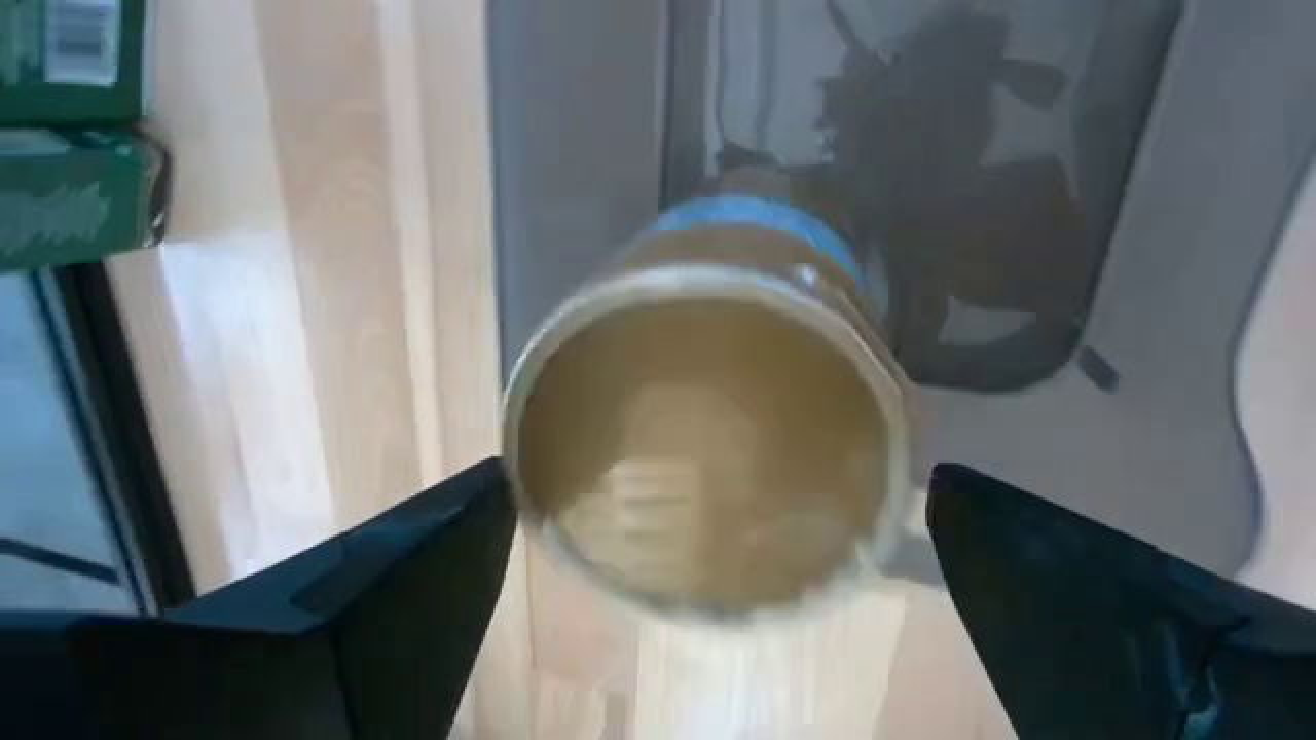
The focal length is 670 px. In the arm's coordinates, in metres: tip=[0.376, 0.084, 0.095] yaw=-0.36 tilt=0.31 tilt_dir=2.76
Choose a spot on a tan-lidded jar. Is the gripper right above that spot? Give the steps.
Tan-lidded jar: at (706, 403)
Going straight down, the gripper lands at: (725, 494)
Error right in the image: about -0.002 m
Error up in the image: about 0.019 m
Image right, in the arm's axes = (cos(yaw), sin(yaw)) = (cos(-0.36), sin(-0.36)) = (0.936, -0.352)
Image up, in the arm's axes = (-sin(yaw), cos(yaw)) = (0.352, 0.936)
Move = error right * image right + error up * image up = -0.002 * (0.936, -0.352) + 0.019 * (0.352, 0.936) = (0.005, 0.018) m
New position = tip + move = (0.376, 0.084) + (0.005, 0.018) = (0.381, 0.102) m
Length of the move = sqrt(0.005^2 + 0.018^2) = 0.019 m
Lined up (within 0.02 m)? 0.019 < 0.02, so yes
